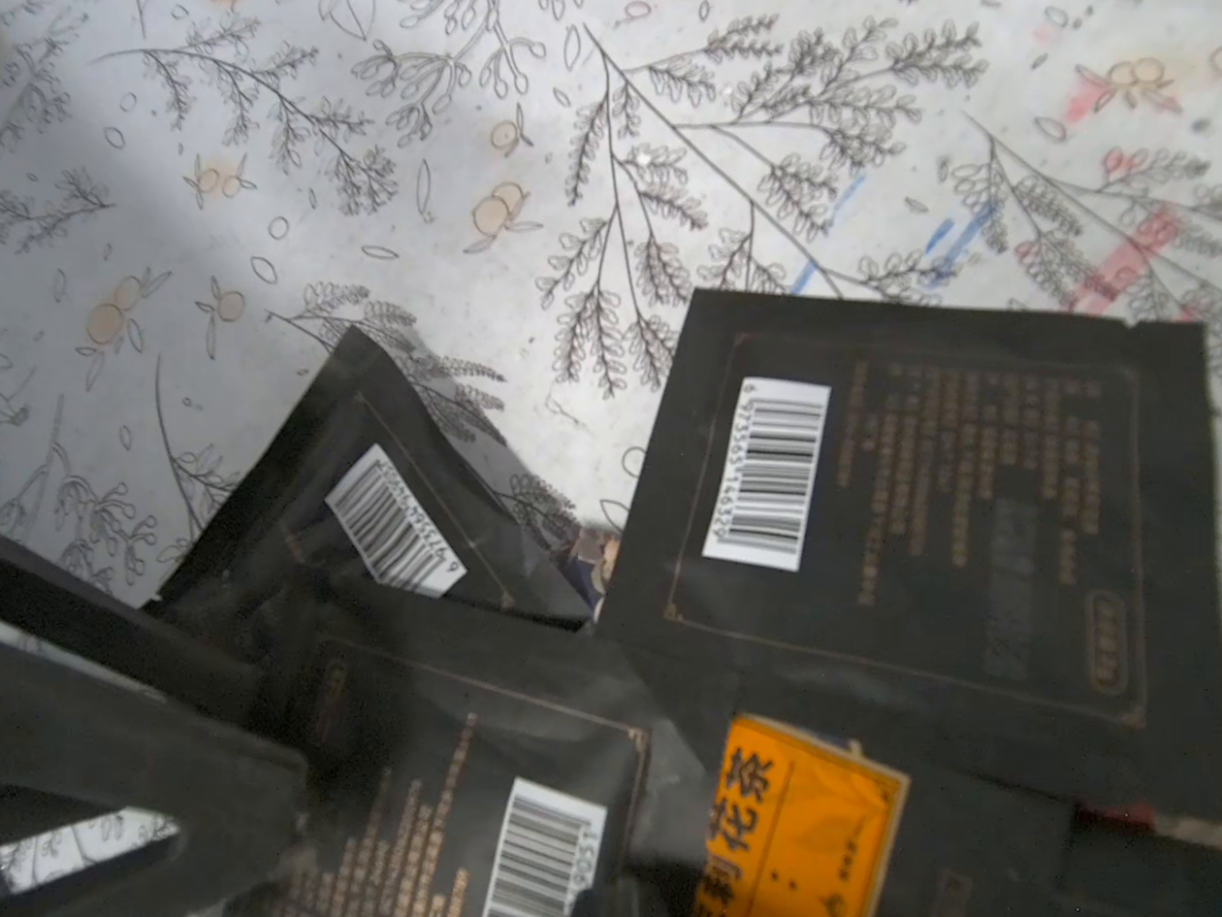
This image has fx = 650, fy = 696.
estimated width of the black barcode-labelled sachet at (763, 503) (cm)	1.6
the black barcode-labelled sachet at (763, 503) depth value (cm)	11.3
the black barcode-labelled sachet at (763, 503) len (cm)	3.5
